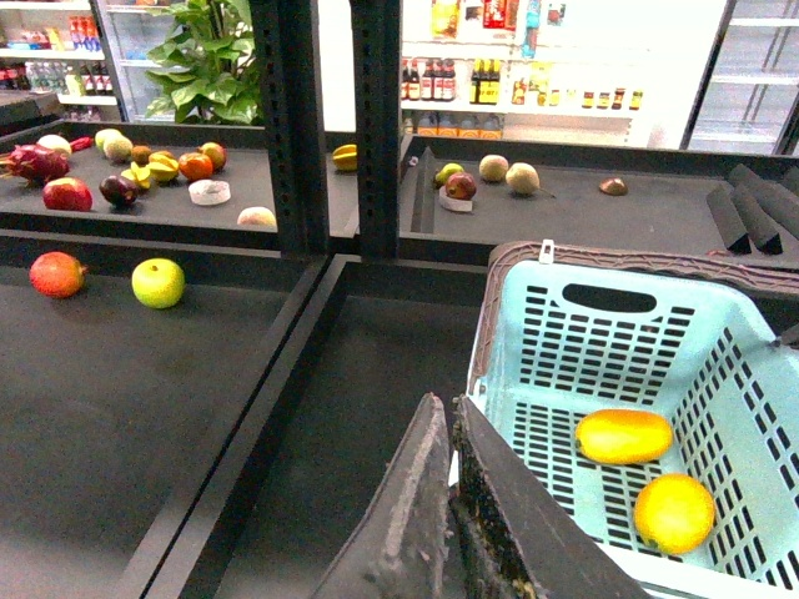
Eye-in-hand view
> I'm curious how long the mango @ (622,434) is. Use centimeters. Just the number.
10.6
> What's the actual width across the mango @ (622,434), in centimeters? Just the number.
6.1
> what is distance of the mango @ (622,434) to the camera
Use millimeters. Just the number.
555
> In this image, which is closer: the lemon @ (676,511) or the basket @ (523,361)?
lemon
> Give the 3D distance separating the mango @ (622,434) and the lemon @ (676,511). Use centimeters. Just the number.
10.1
